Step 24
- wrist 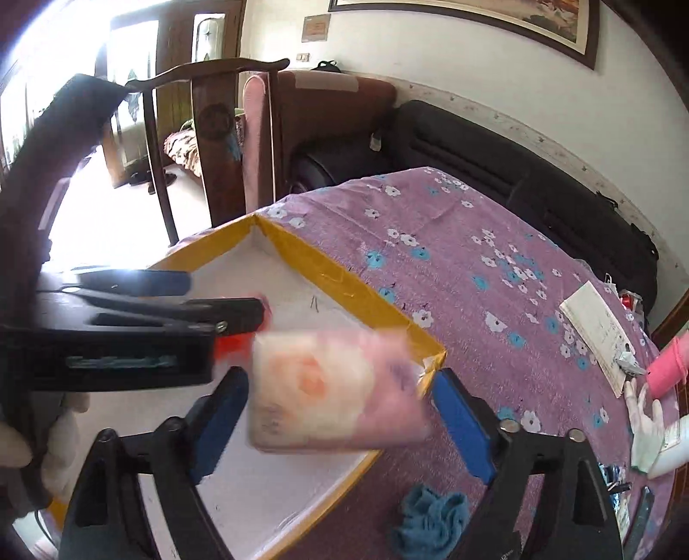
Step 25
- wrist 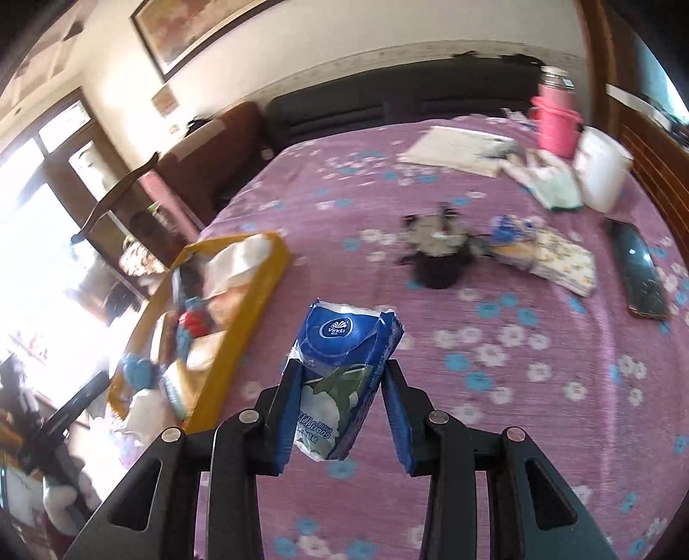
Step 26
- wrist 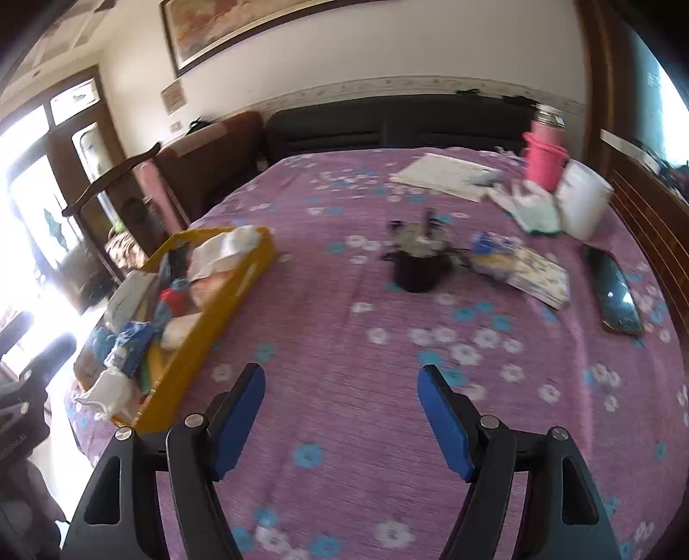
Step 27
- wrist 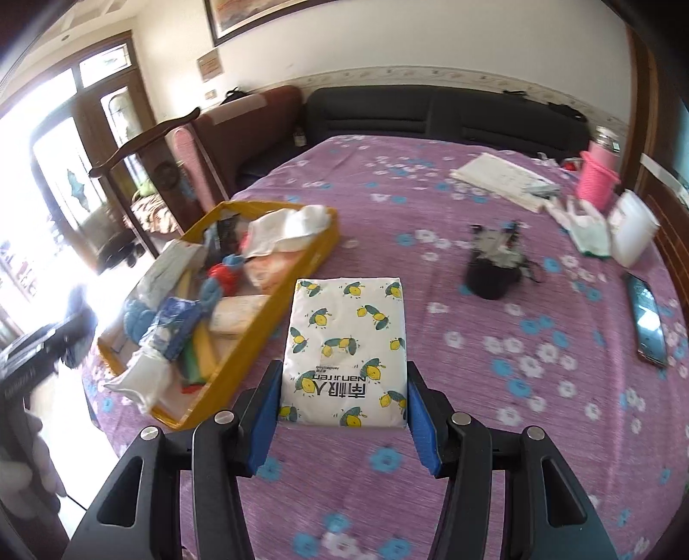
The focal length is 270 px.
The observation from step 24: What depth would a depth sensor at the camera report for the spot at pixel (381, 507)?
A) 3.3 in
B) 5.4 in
B) 5.4 in
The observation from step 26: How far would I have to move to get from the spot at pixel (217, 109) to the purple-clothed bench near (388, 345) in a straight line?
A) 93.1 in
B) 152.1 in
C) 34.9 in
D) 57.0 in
A) 93.1 in
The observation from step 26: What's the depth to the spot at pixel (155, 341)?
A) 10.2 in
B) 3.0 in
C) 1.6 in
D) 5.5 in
A) 10.2 in
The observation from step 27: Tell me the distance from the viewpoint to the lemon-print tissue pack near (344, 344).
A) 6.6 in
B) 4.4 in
B) 4.4 in
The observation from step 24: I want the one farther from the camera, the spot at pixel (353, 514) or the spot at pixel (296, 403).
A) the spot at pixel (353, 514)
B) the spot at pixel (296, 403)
A) the spot at pixel (353, 514)
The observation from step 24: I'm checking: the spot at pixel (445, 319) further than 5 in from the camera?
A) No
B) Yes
B) Yes
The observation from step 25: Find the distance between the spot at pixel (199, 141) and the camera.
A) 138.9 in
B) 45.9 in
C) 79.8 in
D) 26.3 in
B) 45.9 in
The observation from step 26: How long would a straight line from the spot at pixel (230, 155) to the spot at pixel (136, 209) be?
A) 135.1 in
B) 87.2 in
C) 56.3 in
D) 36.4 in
D) 36.4 in
